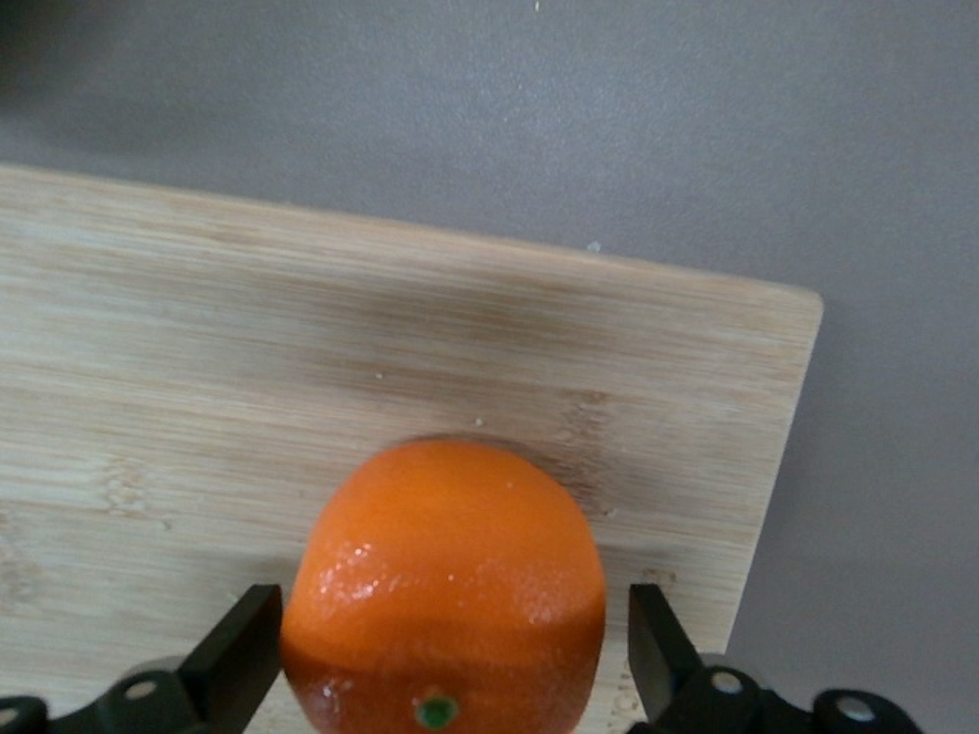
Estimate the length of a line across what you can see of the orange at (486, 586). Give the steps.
Real span: about 6.9 cm
Opposite edges: (294, 586), (604, 586)
Apparent span = 604 - 294 = 310 px
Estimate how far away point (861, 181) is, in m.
0.157
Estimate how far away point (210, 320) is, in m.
0.152
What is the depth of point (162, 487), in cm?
16.3
